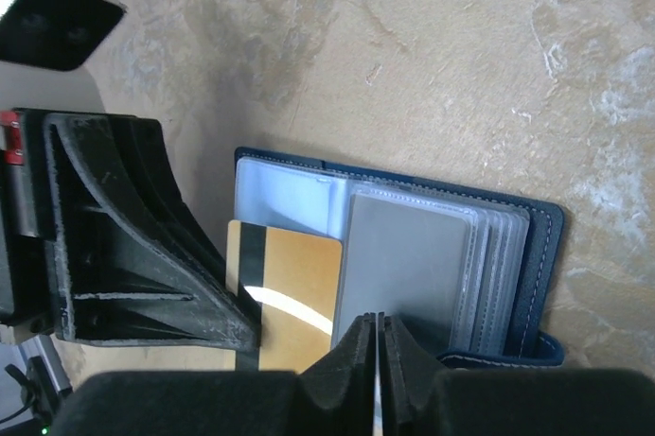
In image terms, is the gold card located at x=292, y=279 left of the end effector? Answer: Yes
